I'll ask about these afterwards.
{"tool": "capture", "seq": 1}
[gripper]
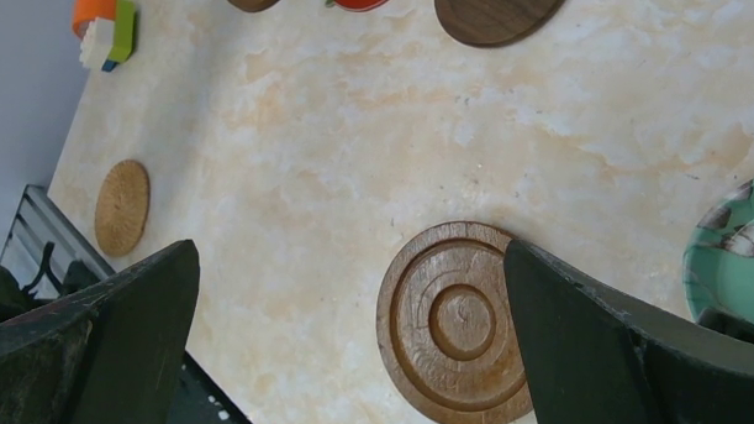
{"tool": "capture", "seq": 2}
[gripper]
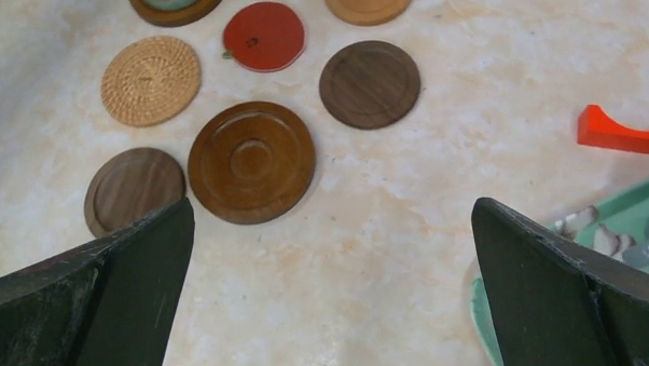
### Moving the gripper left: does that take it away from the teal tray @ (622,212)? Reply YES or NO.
YES

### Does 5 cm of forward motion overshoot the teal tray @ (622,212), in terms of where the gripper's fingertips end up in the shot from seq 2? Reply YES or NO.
NO

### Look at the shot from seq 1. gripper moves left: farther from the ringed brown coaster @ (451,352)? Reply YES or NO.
YES

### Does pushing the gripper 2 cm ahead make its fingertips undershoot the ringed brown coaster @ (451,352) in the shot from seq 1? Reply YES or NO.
YES

